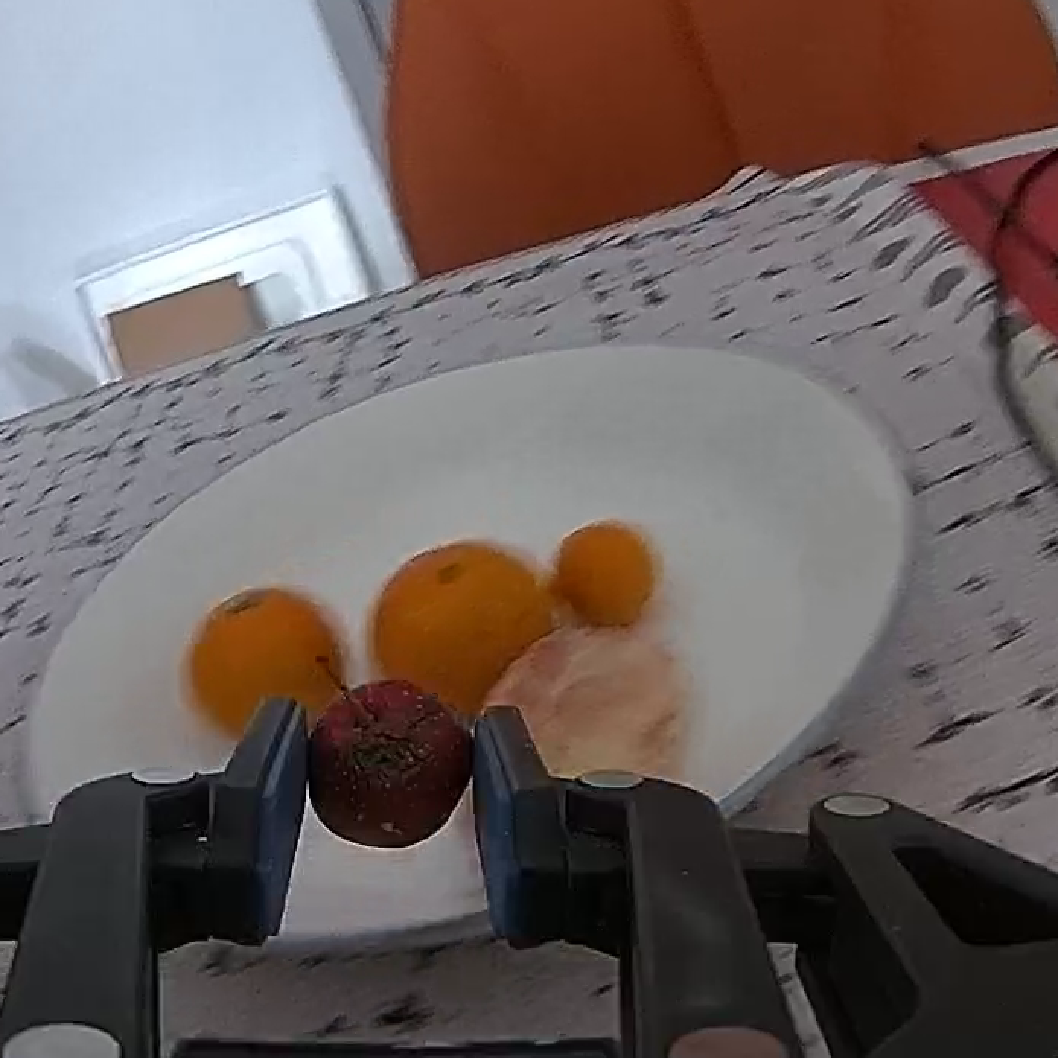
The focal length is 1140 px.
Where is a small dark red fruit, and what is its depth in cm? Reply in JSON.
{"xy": [385, 752], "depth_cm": 12.4}
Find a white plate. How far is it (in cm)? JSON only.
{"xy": [775, 504], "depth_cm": 25.2}
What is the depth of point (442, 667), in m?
0.236
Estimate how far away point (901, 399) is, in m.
0.306
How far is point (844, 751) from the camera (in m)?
0.208
